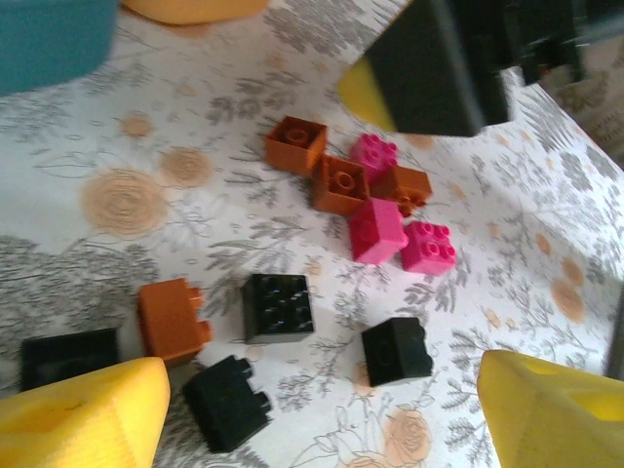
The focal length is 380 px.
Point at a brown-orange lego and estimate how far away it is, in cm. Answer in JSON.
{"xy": [295, 143], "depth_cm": 24.2}
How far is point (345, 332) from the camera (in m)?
0.221
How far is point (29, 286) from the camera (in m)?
0.163
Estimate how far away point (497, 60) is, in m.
0.140
